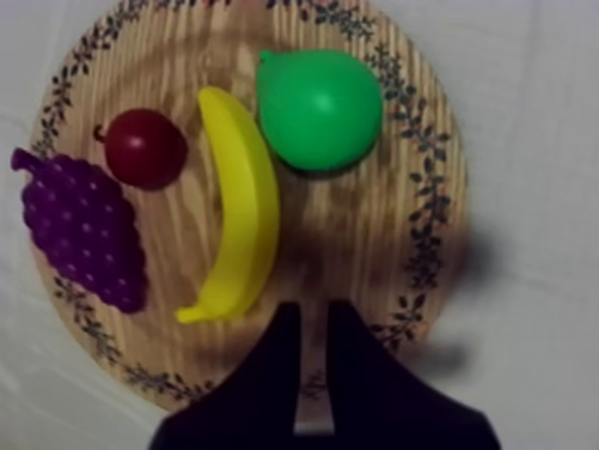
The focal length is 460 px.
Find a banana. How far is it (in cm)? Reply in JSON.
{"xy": [249, 187], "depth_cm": 26.4}
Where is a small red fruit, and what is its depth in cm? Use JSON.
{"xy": [145, 141], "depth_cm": 26.7}
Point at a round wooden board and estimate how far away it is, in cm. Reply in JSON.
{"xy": [374, 218], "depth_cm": 29.2}
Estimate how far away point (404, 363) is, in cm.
28.9
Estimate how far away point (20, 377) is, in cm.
36.2
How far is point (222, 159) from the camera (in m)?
0.27
